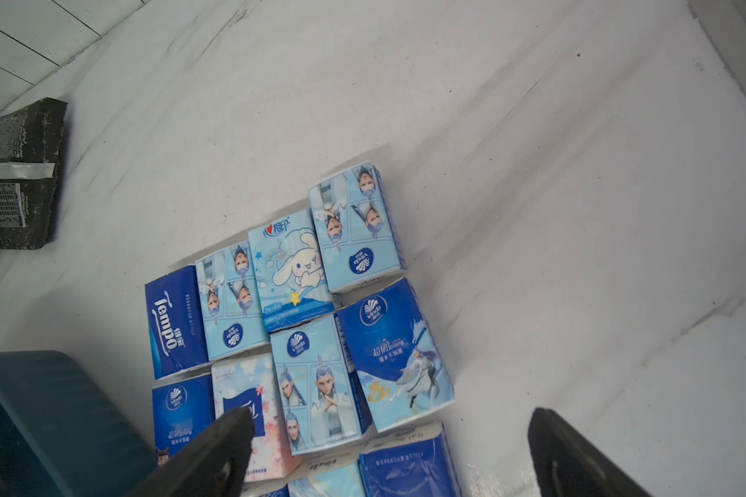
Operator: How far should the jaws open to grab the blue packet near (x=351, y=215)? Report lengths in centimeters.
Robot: approx. 5.2 cm
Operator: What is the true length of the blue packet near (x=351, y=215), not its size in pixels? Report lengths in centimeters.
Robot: approx. 7.5 cm
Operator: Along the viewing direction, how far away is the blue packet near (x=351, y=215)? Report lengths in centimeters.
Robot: approx. 19.6 cm
